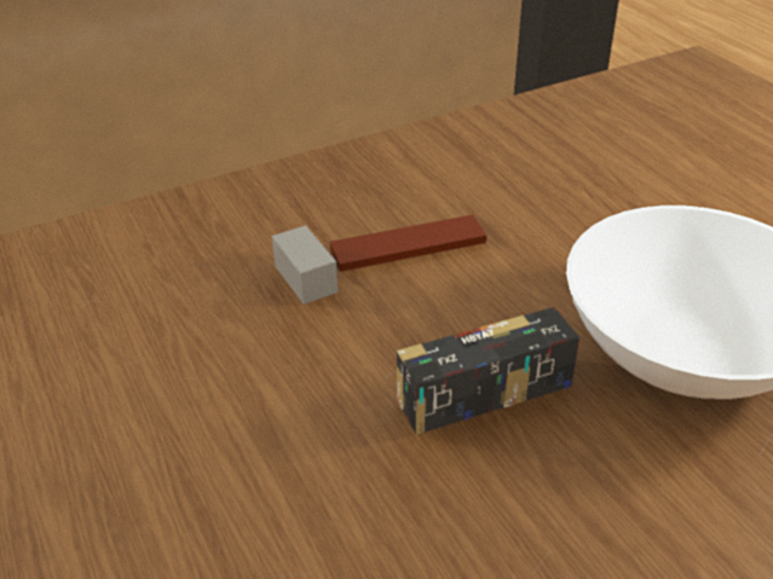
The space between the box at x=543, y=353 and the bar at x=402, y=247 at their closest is 0.13 m.
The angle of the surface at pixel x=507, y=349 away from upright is 89°.
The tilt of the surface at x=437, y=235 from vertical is 90°.
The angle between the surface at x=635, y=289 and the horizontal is 39°.
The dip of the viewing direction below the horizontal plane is 39°.
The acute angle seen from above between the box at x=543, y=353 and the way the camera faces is 69°.
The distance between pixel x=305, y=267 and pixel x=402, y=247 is 0.09 m.
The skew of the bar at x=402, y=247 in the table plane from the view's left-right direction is 17°.
